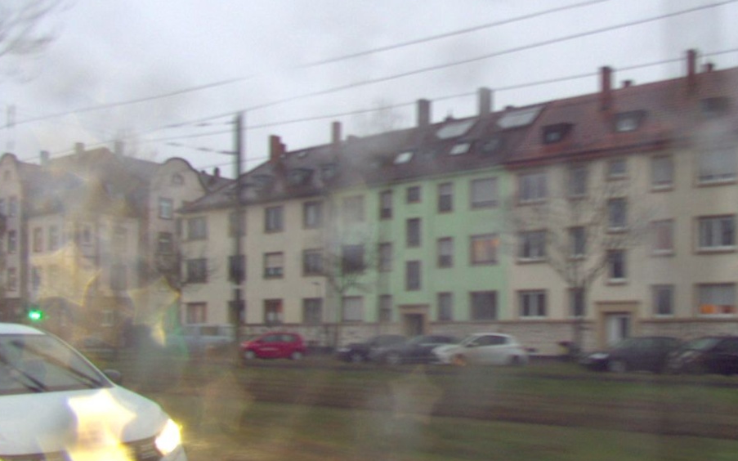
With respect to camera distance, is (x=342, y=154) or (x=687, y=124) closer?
(x=687, y=124)

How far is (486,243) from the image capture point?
45.9 meters

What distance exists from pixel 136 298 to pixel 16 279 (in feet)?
38.4

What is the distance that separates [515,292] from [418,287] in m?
6.81

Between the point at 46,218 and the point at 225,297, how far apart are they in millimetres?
25994

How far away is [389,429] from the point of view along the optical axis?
954cm

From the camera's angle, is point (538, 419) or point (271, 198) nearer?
point (538, 419)

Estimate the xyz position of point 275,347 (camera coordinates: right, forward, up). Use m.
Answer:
(-4.64, 41.36, -5.75)

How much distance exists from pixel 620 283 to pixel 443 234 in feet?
37.7

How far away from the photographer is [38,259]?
77941 mm

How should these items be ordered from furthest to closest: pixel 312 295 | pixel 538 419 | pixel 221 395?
pixel 312 295
pixel 221 395
pixel 538 419

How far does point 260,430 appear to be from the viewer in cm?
970

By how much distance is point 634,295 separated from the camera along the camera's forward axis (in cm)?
3911

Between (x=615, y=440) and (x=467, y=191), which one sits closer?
(x=615, y=440)

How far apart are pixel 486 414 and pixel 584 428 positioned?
2148 millimetres

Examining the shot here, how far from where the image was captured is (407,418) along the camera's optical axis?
10.7 m

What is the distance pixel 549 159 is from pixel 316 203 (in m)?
17.8

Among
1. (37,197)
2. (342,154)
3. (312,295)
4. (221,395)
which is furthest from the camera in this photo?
(37,197)

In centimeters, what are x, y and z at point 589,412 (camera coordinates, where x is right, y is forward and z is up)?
(334, 1191, -266)

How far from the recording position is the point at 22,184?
3144 inches

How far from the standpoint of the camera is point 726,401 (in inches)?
550

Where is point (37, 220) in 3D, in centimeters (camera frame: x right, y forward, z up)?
(-3011, 7824, 73)

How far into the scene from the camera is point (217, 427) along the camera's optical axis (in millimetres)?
10070
